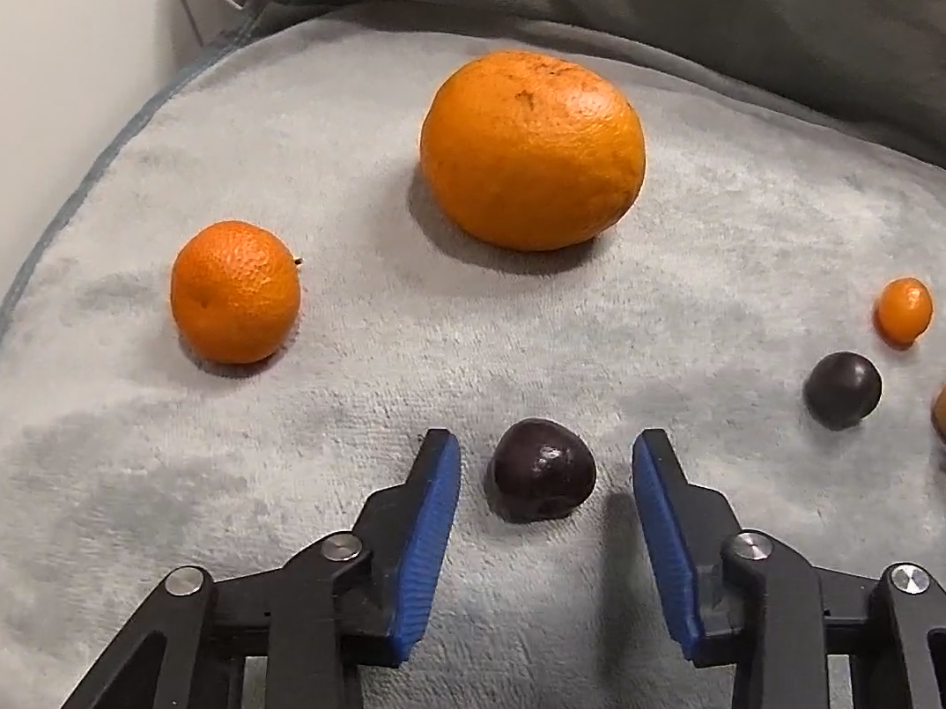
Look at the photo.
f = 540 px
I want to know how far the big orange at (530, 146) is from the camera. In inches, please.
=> The big orange at (530, 146) sits 5.6 in from the camera.
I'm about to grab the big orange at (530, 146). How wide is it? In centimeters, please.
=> The real width of the big orange at (530, 146) is roughly 6.8 cm.
